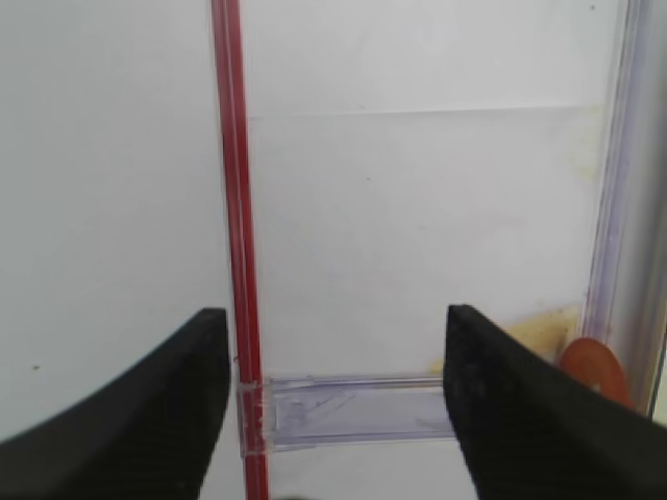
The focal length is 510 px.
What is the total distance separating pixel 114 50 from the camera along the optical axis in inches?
7.98

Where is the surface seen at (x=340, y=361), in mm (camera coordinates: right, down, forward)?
(3, 66, 248)

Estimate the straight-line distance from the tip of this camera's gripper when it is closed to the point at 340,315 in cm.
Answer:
12.0

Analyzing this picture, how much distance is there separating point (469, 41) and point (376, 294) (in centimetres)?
11.6

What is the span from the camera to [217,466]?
0.862 ft

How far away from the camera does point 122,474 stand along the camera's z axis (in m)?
0.065

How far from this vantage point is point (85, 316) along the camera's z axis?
23.5cm

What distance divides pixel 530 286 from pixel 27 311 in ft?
0.760

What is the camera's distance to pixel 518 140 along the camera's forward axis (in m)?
0.220

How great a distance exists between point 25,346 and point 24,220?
0.062 metres

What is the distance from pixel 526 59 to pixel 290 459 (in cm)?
22.0

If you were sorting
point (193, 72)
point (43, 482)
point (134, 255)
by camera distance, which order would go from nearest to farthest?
point (43, 482) < point (193, 72) < point (134, 255)

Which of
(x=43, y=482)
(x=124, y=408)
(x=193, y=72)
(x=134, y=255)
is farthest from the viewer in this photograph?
(x=134, y=255)

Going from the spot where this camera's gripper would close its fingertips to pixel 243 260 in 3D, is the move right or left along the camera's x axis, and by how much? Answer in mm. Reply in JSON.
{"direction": "left", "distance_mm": 42}

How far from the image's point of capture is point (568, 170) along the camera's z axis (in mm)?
225

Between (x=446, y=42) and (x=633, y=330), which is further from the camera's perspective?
(x=633, y=330)

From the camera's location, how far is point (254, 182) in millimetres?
220

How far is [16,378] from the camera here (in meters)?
0.244

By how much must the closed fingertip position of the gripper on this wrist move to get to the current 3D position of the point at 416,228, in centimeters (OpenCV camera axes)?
(3.6, -2.7, 10.9)

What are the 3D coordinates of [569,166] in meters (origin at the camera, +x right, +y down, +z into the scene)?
(0.102, -0.026, 0.224)

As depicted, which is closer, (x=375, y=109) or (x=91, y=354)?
(x=375, y=109)

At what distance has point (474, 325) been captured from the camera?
10.4cm

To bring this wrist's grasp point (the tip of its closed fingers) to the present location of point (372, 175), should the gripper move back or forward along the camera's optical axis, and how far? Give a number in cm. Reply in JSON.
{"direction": "forward", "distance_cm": 10.0}

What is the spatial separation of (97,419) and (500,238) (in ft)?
0.640

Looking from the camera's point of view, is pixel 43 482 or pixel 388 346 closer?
pixel 43 482

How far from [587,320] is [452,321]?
6.57 inches

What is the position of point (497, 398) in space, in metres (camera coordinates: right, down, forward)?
(0.028, 0.030, 0.089)
